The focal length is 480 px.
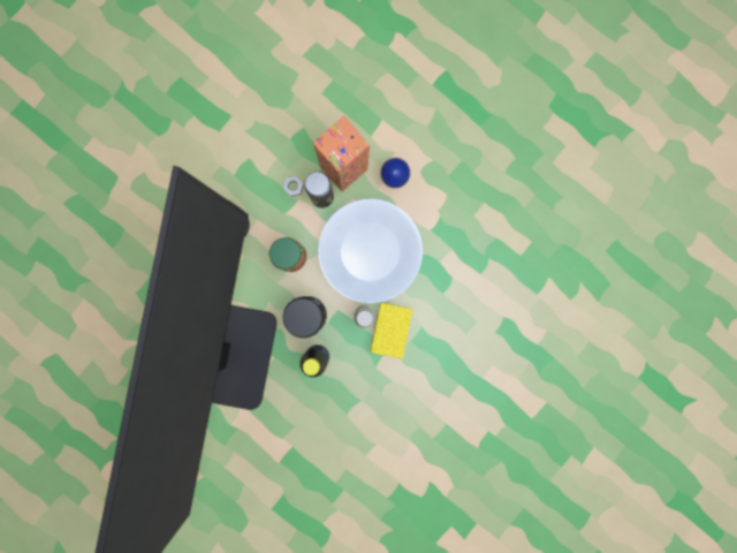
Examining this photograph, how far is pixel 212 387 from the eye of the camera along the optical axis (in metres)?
0.929

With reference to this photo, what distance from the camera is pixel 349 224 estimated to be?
1066mm

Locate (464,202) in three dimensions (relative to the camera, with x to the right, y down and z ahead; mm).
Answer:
(218, -168, 1081)

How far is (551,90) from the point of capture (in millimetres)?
1092

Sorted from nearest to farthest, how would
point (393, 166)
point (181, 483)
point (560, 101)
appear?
point (181, 483), point (393, 166), point (560, 101)

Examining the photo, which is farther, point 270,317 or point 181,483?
point 270,317

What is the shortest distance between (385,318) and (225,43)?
2.356 feet

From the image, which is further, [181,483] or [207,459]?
[207,459]

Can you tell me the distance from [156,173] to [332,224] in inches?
16.24

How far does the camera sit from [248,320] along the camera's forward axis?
41.47 inches

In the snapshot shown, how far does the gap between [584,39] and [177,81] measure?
0.932 meters

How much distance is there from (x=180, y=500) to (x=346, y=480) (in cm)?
35.6

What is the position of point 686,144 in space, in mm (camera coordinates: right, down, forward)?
(731, -303, 1095)

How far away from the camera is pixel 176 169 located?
1.923 feet

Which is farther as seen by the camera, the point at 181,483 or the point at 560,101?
the point at 560,101

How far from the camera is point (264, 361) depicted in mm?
1052

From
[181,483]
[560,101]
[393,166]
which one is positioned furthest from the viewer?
[560,101]

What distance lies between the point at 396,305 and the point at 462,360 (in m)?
0.195

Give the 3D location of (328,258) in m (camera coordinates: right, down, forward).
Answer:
(-0.088, -0.039, 1.055)

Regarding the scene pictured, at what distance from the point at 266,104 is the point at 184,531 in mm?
965

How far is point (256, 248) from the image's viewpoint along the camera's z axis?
106.8 centimetres

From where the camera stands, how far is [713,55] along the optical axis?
110.2 cm

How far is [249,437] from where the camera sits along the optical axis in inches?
41.58
